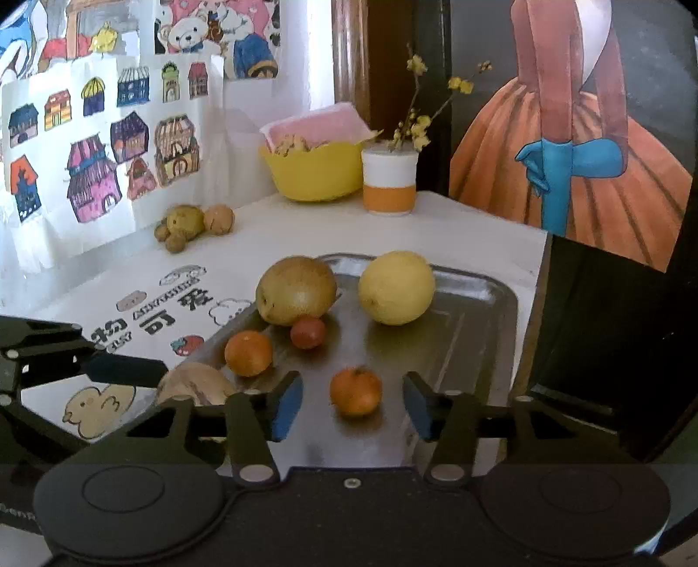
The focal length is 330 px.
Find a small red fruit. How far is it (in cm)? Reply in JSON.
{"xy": [309, 331], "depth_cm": 22.7}
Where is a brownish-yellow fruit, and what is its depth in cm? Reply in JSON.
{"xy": [299, 286], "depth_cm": 23.4}
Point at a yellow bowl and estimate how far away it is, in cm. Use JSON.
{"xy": [328, 172], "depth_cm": 46.8}
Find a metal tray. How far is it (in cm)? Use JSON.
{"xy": [459, 345], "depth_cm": 22.8}
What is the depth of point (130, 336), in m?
0.25
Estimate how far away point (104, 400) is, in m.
0.18
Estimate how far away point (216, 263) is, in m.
0.36
